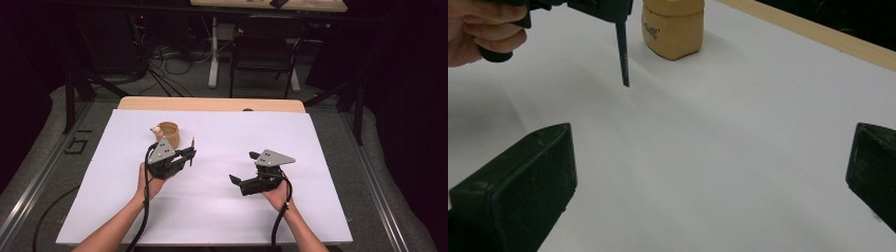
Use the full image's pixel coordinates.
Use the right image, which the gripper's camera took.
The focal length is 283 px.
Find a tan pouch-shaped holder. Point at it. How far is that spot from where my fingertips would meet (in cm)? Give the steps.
Where the fingertips would meet: at (708, 131), depth ≈ 11.2 cm
Tan pouch-shaped holder: at (672, 18), depth ≈ 31.7 cm
Forward = object depth - fingertip depth = 31.7 - 11.2 = 20.5 cm
Right of the fingertips ≈ -2.5 cm
Down from the fingertips ≈ -11.5 cm
Straight-line distance = √(forward² + right² + down²) = √(20.5² + (-2.5)² + (-11.5)²) = 23.6 cm
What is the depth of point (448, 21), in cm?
19.5
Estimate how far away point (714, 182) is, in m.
0.219
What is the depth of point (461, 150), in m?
0.246
